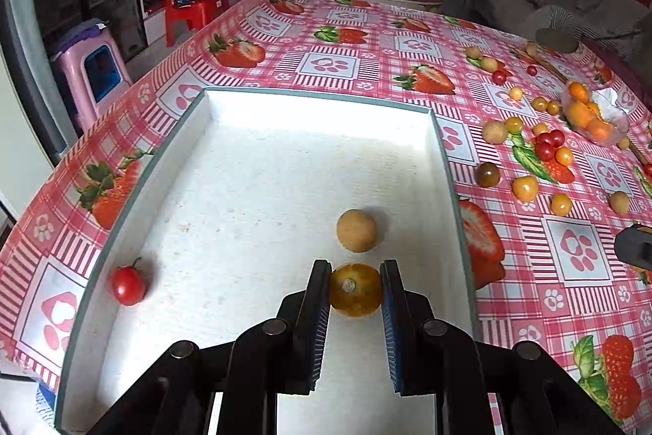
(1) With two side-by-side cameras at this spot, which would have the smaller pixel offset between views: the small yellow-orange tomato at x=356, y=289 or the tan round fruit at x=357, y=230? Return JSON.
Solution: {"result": "the tan round fruit"}
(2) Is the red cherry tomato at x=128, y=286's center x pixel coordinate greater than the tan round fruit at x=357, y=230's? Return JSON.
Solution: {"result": "no"}
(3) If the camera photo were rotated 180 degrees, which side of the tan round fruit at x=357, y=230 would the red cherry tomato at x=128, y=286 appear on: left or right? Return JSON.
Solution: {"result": "right"}
